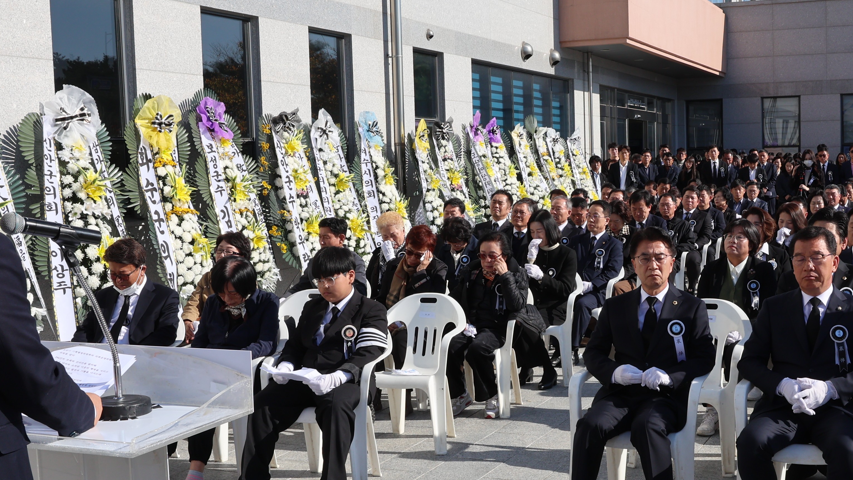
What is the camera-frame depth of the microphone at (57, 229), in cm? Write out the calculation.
Opposite edges: (0, 220), (101, 242)
True size across the view: about 25.0 cm
Size in the image = sqrt((101 - 0)^2 + (242 - 220)^2) = 103 px
Focal length: about 1040 px
Depth = focal length * true size / size in the image = 1040 * 25.0 / 103 = 252.4 cm
